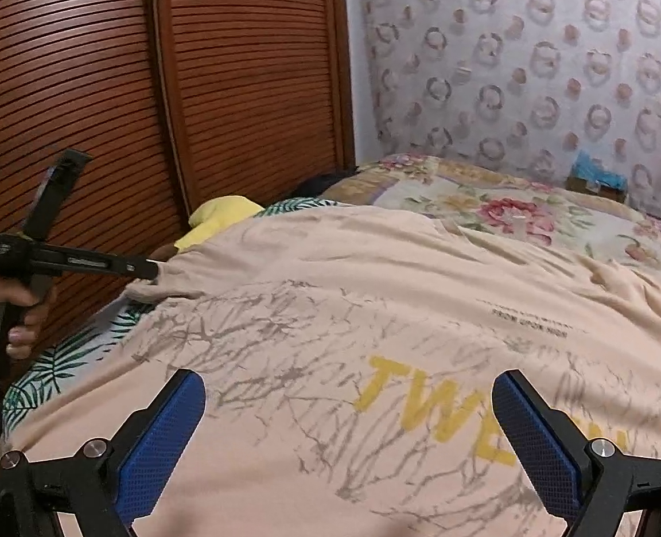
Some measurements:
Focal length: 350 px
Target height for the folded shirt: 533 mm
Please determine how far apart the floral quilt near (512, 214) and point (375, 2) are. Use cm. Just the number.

172.4

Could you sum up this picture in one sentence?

A beige garment printed with branch-like lines and yellow lettering is spread out in front of the camera, with a hand holding a black device at the left.

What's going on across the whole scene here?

A beige printed garment is spread over a leaf-patterned cloth, with flowery bedding and something yellow behind it. Brown slatted doors stand at the left and a pale wall with a ring pattern is at the back. A hand at the left edge holds a black device, and two black jaws with blue pads reach in from the bottom.

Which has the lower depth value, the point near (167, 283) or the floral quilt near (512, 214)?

point near (167, 283)

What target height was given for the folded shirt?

The target height given for the folded shirt is 533 mm.

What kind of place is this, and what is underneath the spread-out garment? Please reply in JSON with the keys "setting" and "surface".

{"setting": "indoor room that looks like a bedroom", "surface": "white cloth with green palm leaves"}

